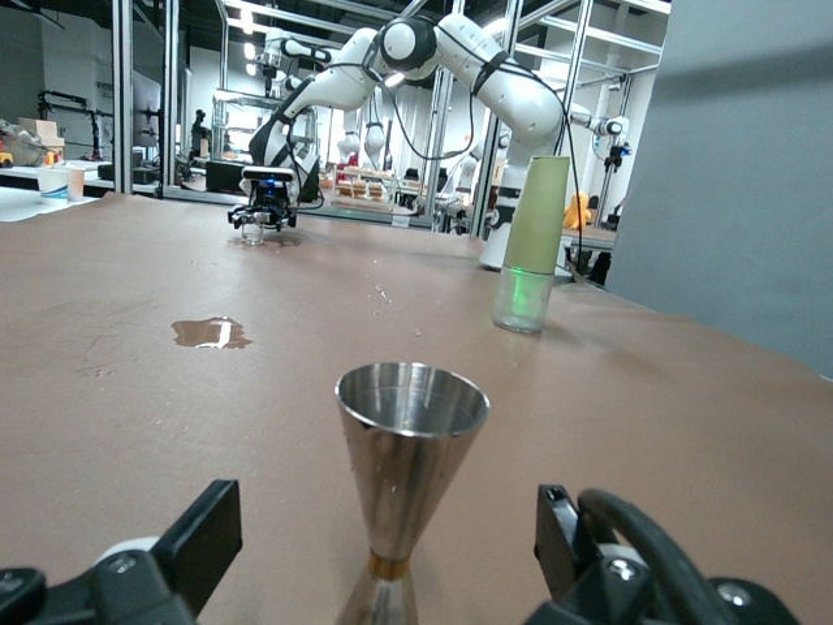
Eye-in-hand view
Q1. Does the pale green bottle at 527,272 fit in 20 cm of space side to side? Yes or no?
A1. yes

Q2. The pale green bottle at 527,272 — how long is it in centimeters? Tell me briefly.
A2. Approximately 23.4 cm.

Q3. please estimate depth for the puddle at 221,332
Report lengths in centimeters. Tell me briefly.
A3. Depth: 52.7 cm.

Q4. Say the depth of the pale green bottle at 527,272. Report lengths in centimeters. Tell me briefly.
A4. 67.7 cm.

